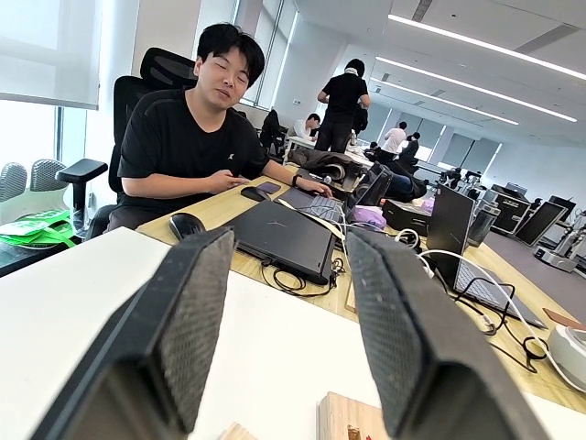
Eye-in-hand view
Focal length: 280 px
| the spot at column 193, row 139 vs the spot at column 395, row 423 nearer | spot at column 395, row 423 |
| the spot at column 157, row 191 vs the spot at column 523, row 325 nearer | spot at column 523, row 325 |
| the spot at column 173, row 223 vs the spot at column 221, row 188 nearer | spot at column 173, row 223 |
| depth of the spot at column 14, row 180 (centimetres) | 129.2 |
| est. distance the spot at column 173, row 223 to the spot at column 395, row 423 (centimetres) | 55.1 |
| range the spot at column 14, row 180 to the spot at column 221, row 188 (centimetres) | 110.3 |
